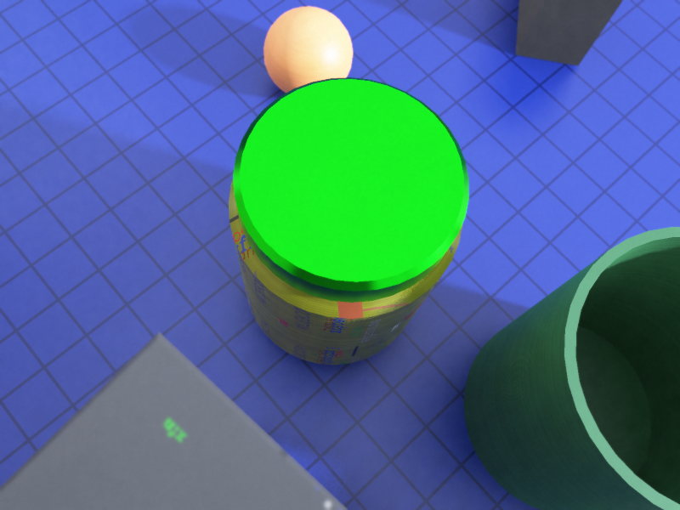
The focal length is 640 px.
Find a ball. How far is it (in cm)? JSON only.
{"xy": [307, 48], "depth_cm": 26.7}
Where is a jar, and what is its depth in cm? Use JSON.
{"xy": [344, 215], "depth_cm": 17.3}
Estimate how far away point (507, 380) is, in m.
0.206
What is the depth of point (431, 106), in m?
0.305
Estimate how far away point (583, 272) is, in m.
0.177
